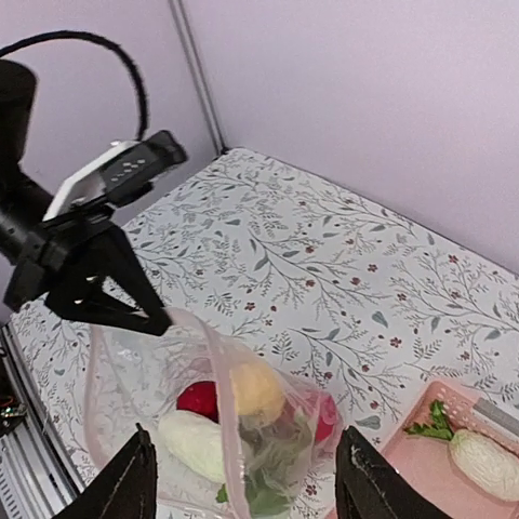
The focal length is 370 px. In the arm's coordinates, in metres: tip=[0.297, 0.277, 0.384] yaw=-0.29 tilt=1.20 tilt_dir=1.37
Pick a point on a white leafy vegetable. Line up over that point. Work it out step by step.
White leafy vegetable: at (190, 437)
Where the gripper would land: (315, 509)
Gap right in the image ≈ -0.105 m
Gap up in the image ≈ 0.070 m
Image right, in the arm's axes = (cos(yaw), sin(yaw)) = (cos(-0.29), sin(-0.29)) = (0.958, -0.286)
Image up, in the arm's axes = (-sin(yaw), cos(yaw)) = (0.286, 0.958)
Move = gap right · image right + gap up · image up = -0.105 · (0.958, -0.286) + 0.070 · (0.286, 0.958) = (-0.081, 0.097) m
Target = tip + move = (0.297, 0.277) + (-0.081, 0.097) = (0.216, 0.374) m
Distance to move = √((-0.081)² + 0.097²) = 0.126 m
Already lined up (within 0.02 m)? 0.126 ≥ 0.02, so no
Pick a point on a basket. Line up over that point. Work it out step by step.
Basket: at (422, 460)
Where the gripper would land: (315, 509)
Gap right in the image ≈ 0.138 m
Gap up in the image ≈ 0.039 m
Image right, in the arm's axes = (cos(yaw), sin(yaw)) = (cos(-0.29), sin(-0.29)) = (0.958, -0.286)
Image up, in the arm's axes = (-sin(yaw), cos(yaw)) = (0.286, 0.958)
Move = gap right · image right + gap up · image up = 0.138 · (0.958, -0.286) + 0.039 · (0.286, 0.958) = (0.143, -0.002) m
Target = tip + move = (0.297, 0.277) + (0.143, -0.002) = (0.440, 0.275) m
Distance to move = √(0.143² + (-0.002)²) = 0.143 m
Already lined up (within 0.02 m)? 0.143 ≥ 0.02, so no
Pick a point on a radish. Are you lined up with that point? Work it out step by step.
Radish: at (503, 475)
Where the gripper would land: (315, 509)
Gap right in the image ≈ 0.220 m
Gap up in the image ≈ -0.013 m (as if seen from straight overhead; perspective puts the point's pixel above the landing spot)
Image right, in the arm's axes = (cos(yaw), sin(yaw)) = (cos(-0.29), sin(-0.29)) = (0.958, -0.286)
Image up, in the arm's axes = (-sin(yaw), cos(yaw)) = (0.286, 0.958)
Move = gap right · image right + gap up · image up = 0.220 · (0.958, -0.286) + (-0.013) · (0.286, 0.958) = (0.207, -0.075) m
Target = tip + move = (0.297, 0.277) + (0.207, -0.075) = (0.504, 0.202) m
Distance to move = √(0.207² + (-0.075)²) = 0.220 m
Lined up (within 0.02 m)? 0.220 ≥ 0.02, so no
